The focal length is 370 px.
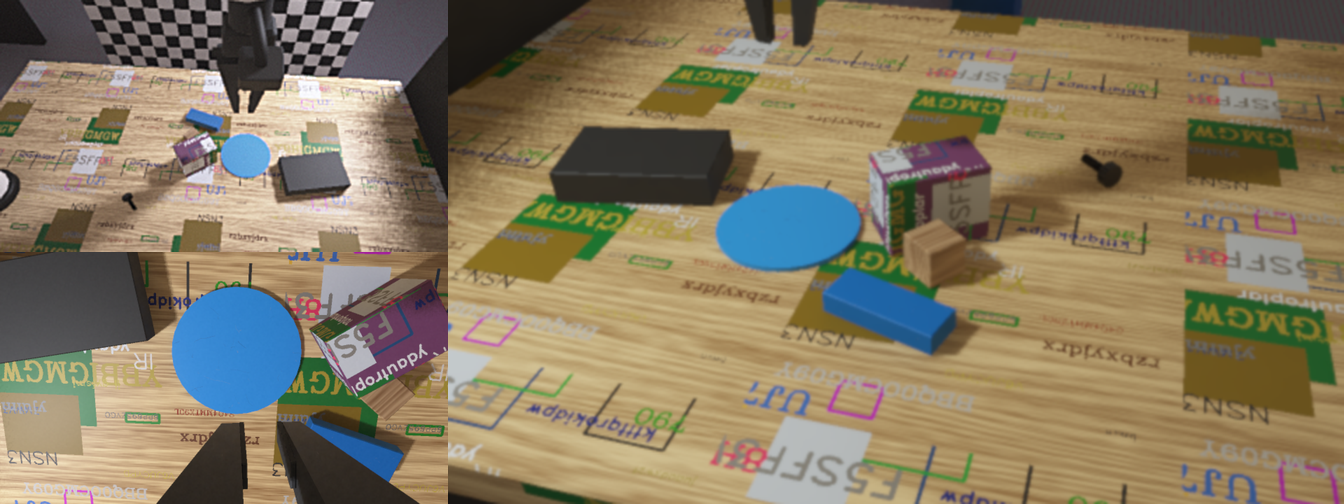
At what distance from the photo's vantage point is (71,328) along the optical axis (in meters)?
0.269

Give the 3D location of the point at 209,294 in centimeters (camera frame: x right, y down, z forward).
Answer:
(-1.1, -6.3, 28.0)

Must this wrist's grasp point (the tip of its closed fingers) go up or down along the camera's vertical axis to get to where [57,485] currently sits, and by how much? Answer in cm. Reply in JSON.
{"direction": "down", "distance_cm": 7.6}

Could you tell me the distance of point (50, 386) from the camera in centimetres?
31.1

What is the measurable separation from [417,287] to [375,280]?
5.8 centimetres

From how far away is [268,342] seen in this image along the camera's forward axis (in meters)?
0.288

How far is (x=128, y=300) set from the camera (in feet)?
0.859

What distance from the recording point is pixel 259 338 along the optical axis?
0.288 metres

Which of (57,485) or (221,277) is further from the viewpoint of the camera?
(57,485)

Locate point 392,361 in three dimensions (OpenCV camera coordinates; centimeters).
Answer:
(10.7, -1.0, 23.4)

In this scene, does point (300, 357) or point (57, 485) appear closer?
point (300, 357)

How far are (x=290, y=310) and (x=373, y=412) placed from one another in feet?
0.361

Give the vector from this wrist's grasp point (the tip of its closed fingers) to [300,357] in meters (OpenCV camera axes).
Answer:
(0.045, -0.039, 0.132)

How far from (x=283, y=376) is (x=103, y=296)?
5.85 inches

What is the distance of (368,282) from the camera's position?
276mm

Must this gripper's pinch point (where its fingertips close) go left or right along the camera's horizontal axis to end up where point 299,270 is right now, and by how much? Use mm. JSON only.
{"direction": "right", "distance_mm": 41}

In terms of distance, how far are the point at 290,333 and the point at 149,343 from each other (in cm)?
11.2

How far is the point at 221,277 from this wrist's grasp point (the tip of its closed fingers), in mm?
159

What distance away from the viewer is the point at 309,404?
1.002 feet

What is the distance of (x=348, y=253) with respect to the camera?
27.1cm

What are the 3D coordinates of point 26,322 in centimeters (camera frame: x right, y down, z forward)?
(-14.4, -4.1, 27.0)

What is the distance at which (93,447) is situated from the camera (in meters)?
0.325

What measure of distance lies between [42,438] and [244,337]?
0.199 m

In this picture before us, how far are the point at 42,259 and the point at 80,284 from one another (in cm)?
3.1
